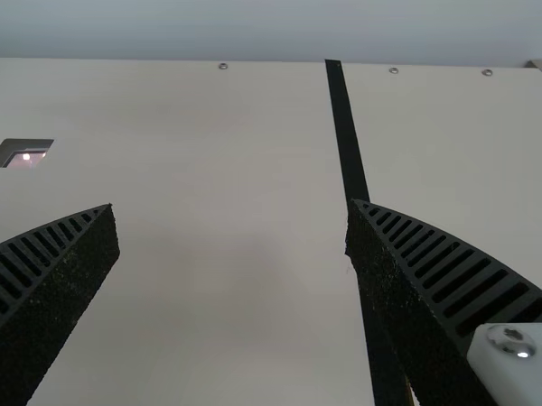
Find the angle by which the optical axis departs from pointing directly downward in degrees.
41

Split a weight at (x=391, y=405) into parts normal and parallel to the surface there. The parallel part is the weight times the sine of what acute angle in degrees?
1

